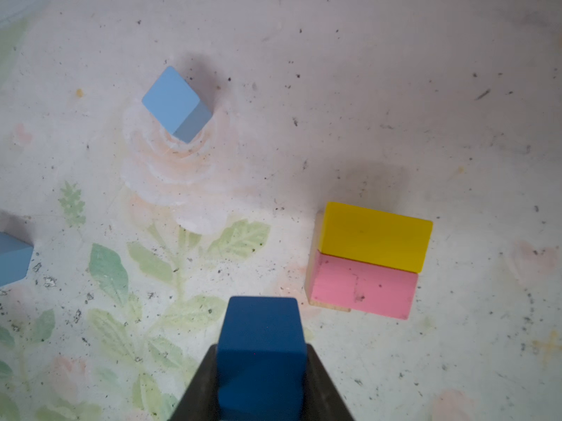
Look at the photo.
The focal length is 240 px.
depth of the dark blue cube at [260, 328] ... 8 cm
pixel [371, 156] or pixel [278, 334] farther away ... Pixel [371, 156]
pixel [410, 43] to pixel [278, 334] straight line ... 20 cm
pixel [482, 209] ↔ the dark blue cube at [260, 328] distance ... 19 cm
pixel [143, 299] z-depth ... 19 cm
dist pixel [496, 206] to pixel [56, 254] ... 35 cm
